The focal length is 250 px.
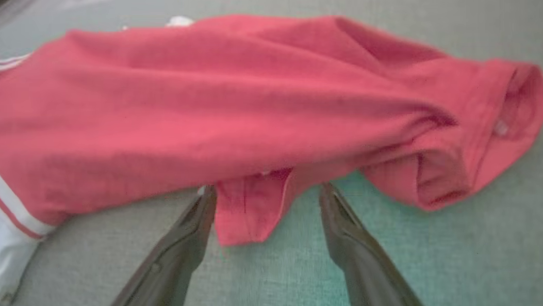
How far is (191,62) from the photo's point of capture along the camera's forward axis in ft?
0.512

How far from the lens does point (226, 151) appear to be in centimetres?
12.6

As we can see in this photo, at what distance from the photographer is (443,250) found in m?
0.126

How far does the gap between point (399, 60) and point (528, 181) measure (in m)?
0.103

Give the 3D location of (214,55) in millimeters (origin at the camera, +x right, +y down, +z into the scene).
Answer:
(-34, -57, 153)

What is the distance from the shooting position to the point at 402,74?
0.540 feet

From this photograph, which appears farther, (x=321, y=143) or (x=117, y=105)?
(x=117, y=105)

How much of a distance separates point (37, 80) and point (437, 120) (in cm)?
26.1

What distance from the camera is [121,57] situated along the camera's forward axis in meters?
0.166

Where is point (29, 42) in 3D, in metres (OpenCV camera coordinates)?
(-0.330, -0.151, 0.332)

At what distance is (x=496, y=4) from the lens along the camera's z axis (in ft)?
0.777

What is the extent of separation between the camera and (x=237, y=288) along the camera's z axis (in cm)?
13.0

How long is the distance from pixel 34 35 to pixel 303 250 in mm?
468

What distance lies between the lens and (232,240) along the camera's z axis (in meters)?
0.133

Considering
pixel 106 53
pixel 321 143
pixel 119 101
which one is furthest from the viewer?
pixel 106 53

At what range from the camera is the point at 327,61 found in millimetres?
145

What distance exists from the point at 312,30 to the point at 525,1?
241mm

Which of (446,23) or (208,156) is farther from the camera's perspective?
(446,23)

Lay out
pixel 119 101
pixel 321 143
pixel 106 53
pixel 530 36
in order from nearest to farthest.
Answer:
pixel 321 143, pixel 119 101, pixel 106 53, pixel 530 36

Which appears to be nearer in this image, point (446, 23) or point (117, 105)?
point (117, 105)

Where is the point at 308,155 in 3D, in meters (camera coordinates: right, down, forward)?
(0.017, 0.001, 0.121)

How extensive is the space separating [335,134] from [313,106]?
0.019m
